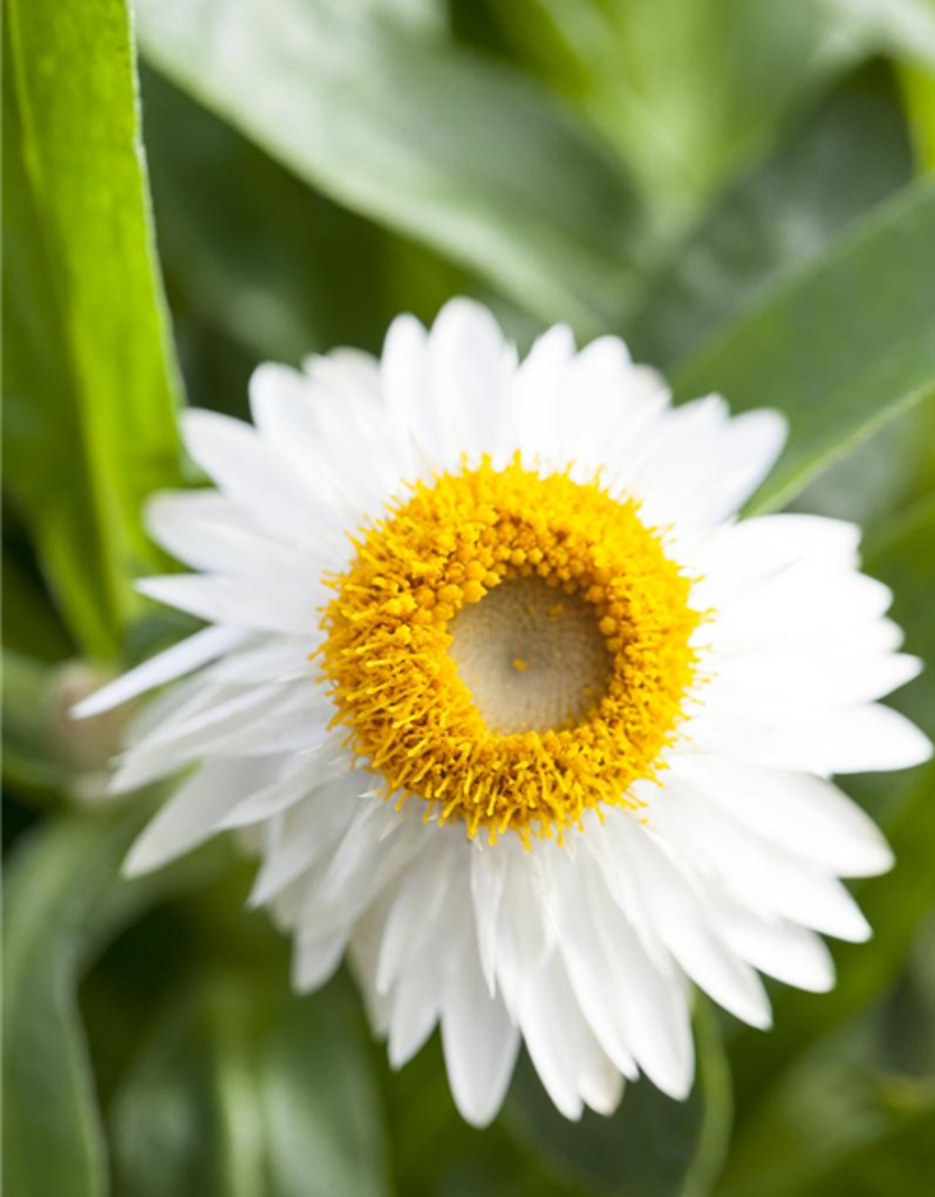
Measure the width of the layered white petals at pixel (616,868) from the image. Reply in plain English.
In reality, the layered white petals at pixel (616,868) is 0.052 m wide.
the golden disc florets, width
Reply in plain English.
The physical width of the golden disc florets comes out to 0.022 m.
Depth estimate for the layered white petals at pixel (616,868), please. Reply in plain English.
Along the camera's viewing axis, the layered white petals at pixel (616,868) is 0.135 m out.
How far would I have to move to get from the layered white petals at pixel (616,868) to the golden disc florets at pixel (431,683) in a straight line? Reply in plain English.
A string stretched from the layered white petals at pixel (616,868) to the golden disc florets at pixel (431,683) would measure 0.016 m.
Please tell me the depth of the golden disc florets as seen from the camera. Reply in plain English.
In this image, the depth of the golden disc florets is roughly 0.131 m.
